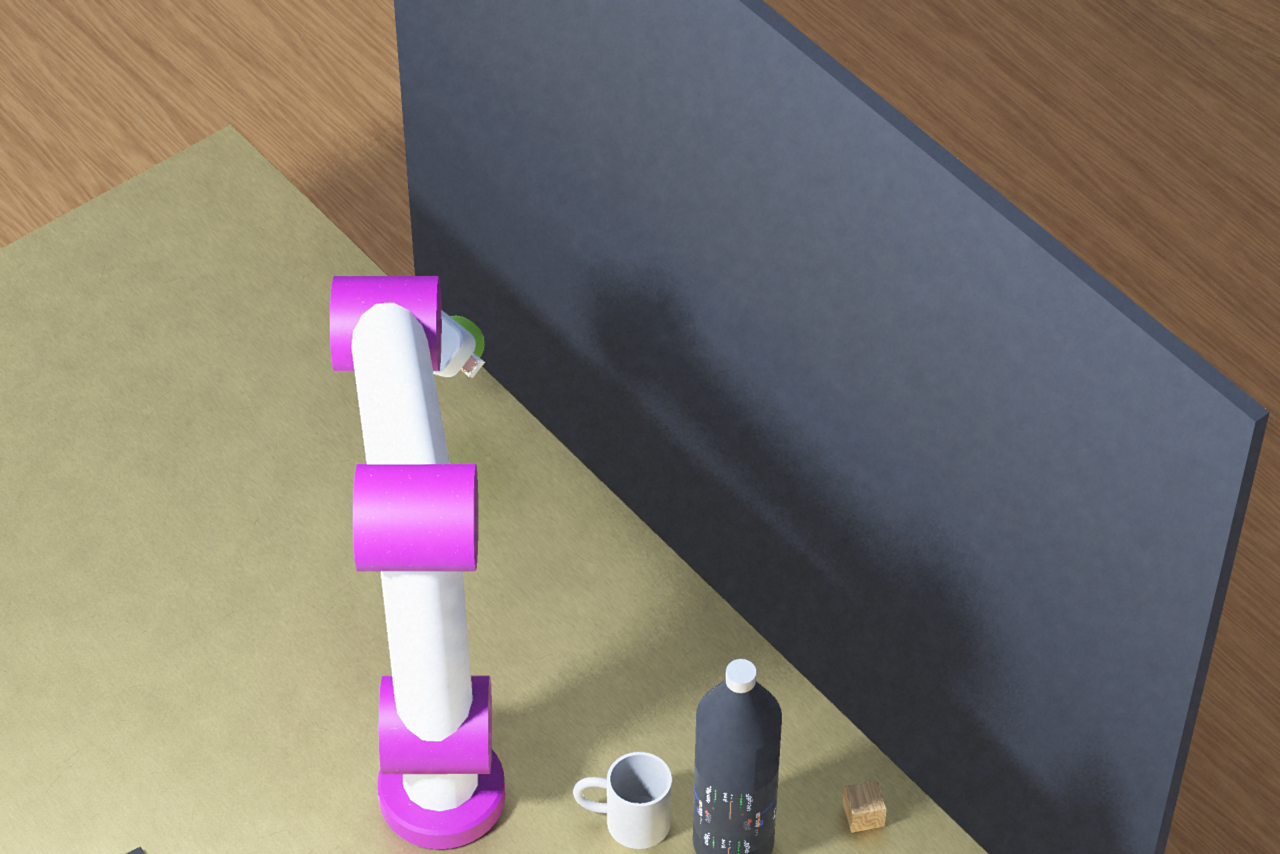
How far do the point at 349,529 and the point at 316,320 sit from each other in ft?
1.083

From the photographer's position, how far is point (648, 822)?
133.24 inches

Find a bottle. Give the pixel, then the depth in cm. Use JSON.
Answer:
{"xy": [736, 765], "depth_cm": 324.2}

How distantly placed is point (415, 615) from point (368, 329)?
38.2cm

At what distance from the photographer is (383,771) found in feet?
10.945

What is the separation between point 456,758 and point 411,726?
2.39 inches

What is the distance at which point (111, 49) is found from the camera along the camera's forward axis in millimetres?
5545

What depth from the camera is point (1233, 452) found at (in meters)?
3.165

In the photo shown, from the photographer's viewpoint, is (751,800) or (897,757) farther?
(897,757)

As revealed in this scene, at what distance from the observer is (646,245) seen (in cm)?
397.1

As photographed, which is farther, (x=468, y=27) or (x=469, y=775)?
(x=468, y=27)

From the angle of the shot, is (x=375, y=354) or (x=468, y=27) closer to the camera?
(x=375, y=354)

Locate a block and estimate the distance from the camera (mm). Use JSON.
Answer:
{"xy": [864, 806], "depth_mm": 3413}

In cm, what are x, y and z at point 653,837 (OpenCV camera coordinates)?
(1.4, 43.9, 341.1)

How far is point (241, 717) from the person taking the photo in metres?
3.530

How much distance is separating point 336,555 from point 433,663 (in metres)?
0.516

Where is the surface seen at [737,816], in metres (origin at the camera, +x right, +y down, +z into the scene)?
(0.101, 0.405, 3.314)

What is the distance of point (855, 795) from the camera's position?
3422 mm

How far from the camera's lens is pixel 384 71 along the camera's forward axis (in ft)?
18.081
